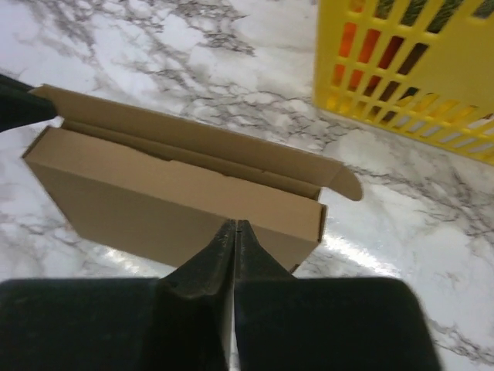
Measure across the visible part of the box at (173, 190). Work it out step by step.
Physical size ≈ 19.9 cm
Edges: (25, 153), (322, 229)
Size in the image = √((322 - 25)² + (229 - 153)²) = 307 px
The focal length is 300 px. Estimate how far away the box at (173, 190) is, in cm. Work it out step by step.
Distance = focal length × physical size / size in the image = 300 × 19.9 / 307 = 19.4 cm
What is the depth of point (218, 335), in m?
0.066
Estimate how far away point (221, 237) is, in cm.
11.7
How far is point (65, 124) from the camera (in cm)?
21.0
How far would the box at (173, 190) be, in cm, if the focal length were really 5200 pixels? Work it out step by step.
Distance = focal length × physical size / size in the image = 5200 × 19.9 / 307 = 337.1 cm
